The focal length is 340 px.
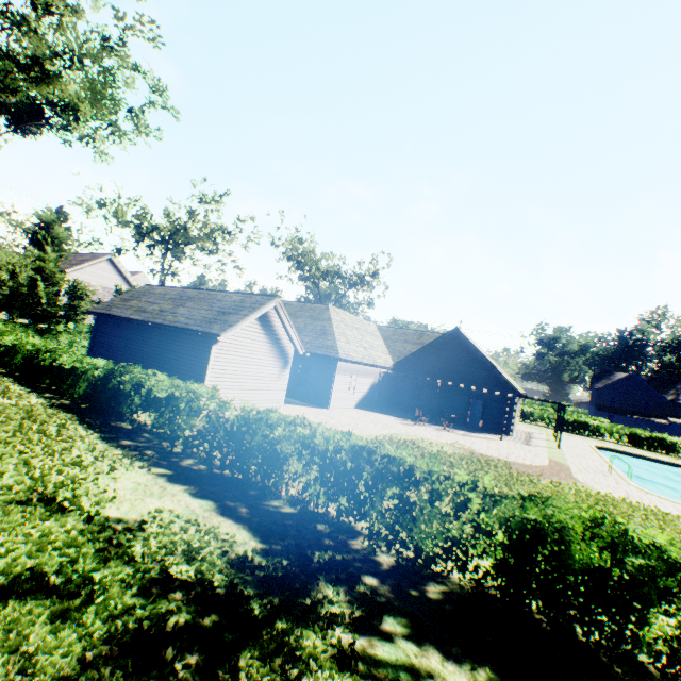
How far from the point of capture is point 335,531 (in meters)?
6.80

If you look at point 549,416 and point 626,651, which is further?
point 549,416

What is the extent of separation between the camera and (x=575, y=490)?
44.3 feet

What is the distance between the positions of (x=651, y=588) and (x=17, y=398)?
15.6 meters

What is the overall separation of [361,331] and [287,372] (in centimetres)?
1416

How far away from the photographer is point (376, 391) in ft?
92.5

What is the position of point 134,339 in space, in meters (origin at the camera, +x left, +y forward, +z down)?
(10.24, 16.94, -0.03)

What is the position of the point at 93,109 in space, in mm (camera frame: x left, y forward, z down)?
(12499, 17203, -11693)

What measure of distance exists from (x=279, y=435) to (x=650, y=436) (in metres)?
44.5

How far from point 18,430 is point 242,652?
308 inches

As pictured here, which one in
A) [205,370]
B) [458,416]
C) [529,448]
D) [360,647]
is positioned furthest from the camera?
[458,416]

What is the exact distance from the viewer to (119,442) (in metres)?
9.05

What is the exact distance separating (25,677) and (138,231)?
109ft

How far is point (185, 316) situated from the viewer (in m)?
15.8

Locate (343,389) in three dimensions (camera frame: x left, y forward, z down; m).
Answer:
(-0.18, 23.58, 3.43)

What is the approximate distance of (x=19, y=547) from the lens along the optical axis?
3.99 metres

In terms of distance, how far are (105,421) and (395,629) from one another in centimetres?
999

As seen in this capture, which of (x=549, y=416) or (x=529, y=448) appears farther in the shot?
(x=549, y=416)

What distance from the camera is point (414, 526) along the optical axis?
5.71 m

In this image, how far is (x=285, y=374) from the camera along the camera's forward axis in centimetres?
1811

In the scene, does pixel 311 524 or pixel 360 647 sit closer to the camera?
pixel 360 647

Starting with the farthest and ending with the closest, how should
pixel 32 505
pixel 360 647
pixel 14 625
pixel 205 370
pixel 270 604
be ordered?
1. pixel 205 370
2. pixel 32 505
3. pixel 270 604
4. pixel 360 647
5. pixel 14 625

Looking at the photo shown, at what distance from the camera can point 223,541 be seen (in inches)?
219
